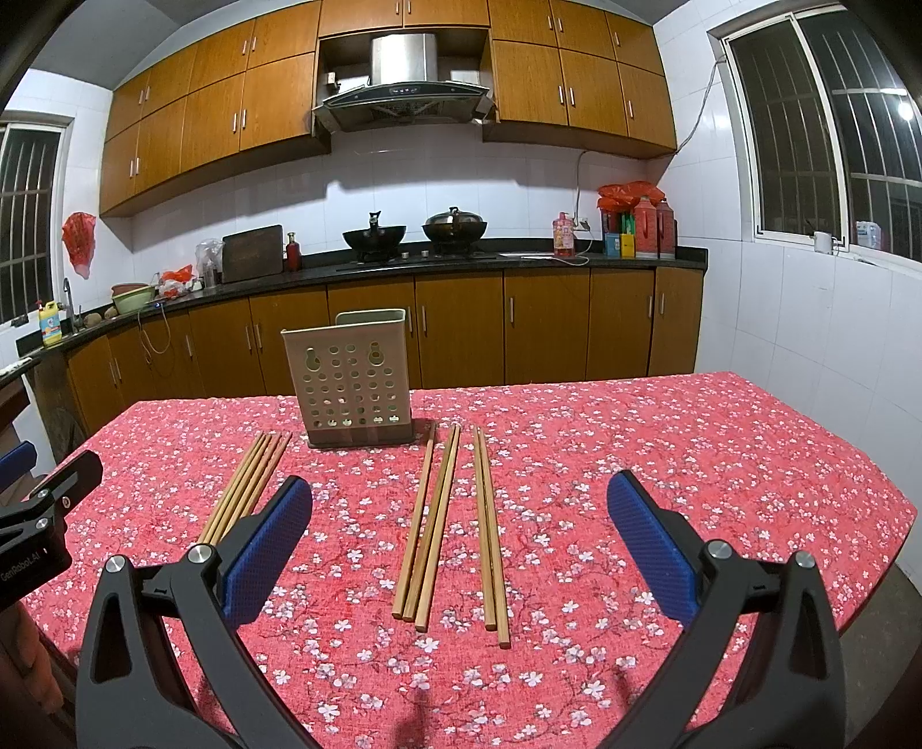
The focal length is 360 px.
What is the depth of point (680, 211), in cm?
164.7
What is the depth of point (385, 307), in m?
1.453
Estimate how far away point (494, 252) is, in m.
1.877
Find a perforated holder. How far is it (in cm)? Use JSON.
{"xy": [348, 382], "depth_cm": 36.5}
